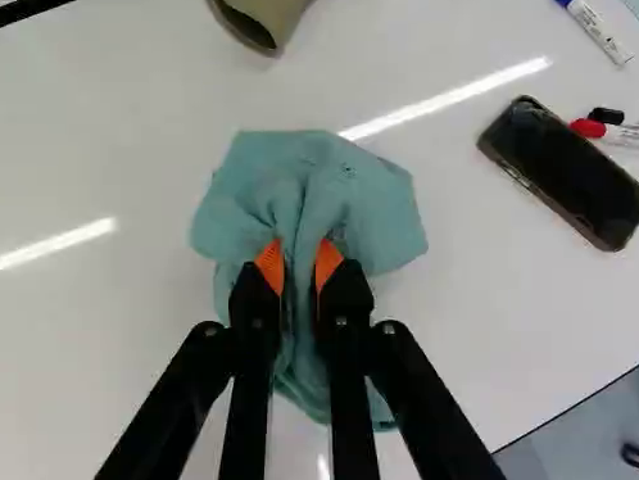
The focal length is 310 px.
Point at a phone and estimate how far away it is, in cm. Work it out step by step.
Position in the image: (529, 141)
Endpoints: (499, 117), (635, 229)
Span in pixels = √((635 - 499)² + (229 - 117)²) = 176 px
True span ≈ 15.9 cm
Depth = focal length · true span / span in pixels = 310 · 15.9 / 176 = 28.0 cm
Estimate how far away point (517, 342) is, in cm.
26.2
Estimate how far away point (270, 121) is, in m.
0.323
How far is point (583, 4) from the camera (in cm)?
34.6
